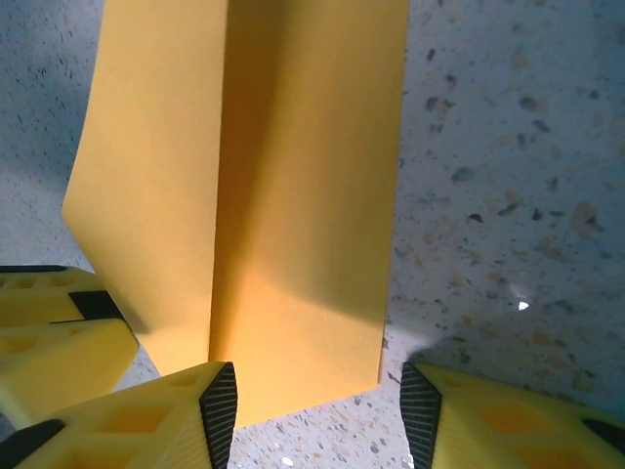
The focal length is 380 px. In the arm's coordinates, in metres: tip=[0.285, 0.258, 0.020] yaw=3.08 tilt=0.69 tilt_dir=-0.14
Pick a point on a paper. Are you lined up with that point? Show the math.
Paper: pixel (307, 82)
Where the gripper would land if lowered straight down: (350, 351)
Error right in the image ~ -0.012 m
Error up in the image ~ 0.067 m
Image right, in the arm's axes = (cos(yaw), sin(yaw)) = (cos(3.08), sin(3.08)) = (-0.998, 0.062)
Image up, in the arm's axes = (-sin(yaw), cos(yaw)) = (-0.062, -0.998)
Move = error right * image right + error up * image up = -0.012 * (-0.998, 0.062) + 0.067 * (-0.062, -0.998) = (0.008, -0.068) m
New position = tip + move = (0.285, 0.258) + (0.008, -0.068) = (0.293, 0.190) m
Length of the move = sqrt(0.008**2 + (-0.068)**2) = 0.068 m
Lined up (within 0.02 m)? 0.068 >= 0.02, so no
